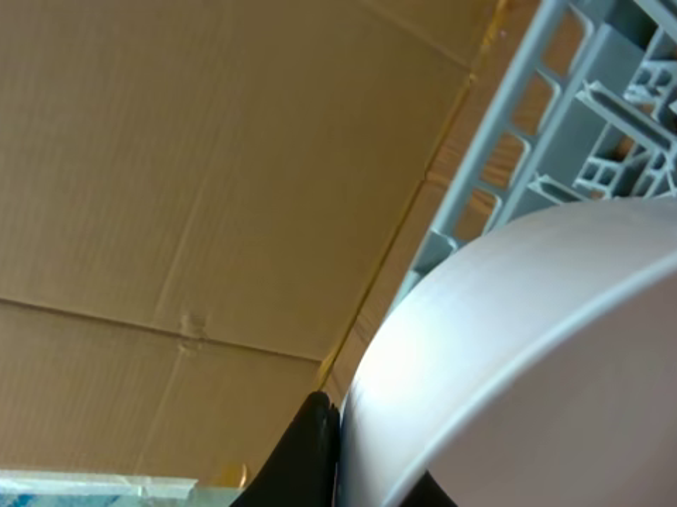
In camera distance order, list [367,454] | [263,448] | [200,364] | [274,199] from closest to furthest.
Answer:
[367,454], [274,199], [200,364], [263,448]

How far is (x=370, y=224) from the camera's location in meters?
0.521

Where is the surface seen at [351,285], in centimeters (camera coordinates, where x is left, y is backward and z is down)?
(-1.6, -54.5, 3.8)

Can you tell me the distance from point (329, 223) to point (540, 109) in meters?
0.259

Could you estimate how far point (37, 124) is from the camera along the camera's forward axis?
0.378m

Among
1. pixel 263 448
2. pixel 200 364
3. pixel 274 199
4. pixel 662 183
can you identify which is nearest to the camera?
pixel 662 183

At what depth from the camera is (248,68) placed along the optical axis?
416 mm

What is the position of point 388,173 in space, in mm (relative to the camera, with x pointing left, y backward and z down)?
(-55, -504, -87)

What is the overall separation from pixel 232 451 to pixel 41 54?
1.576ft

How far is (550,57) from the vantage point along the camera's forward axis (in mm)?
283

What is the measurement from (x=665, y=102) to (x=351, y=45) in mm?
268

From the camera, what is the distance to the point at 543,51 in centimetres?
27.9

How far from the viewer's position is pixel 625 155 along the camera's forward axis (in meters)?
0.298

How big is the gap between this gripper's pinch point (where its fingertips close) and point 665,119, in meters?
0.293

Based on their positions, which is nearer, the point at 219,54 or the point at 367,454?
the point at 367,454

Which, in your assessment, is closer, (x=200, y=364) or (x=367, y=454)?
(x=367, y=454)

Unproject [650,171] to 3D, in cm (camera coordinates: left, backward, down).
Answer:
(-18.8, -27.4, -5.0)

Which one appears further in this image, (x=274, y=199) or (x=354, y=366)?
(x=354, y=366)

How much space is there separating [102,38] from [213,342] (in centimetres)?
31.6

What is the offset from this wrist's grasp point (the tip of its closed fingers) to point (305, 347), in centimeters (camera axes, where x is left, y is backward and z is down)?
(3.9, -46.2, 8.0)

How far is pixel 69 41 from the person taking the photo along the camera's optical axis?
0.364 m

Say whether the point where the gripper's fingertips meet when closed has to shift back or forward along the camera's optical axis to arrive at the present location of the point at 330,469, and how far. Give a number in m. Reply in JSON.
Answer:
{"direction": "back", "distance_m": 0.025}

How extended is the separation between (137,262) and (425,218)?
301mm

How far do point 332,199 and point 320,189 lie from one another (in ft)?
0.057

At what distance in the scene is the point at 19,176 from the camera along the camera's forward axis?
1.276 ft

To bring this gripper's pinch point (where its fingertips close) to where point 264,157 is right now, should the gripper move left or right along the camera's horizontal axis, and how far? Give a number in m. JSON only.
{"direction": "left", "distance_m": 0.072}

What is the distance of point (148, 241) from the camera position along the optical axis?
44.7 centimetres
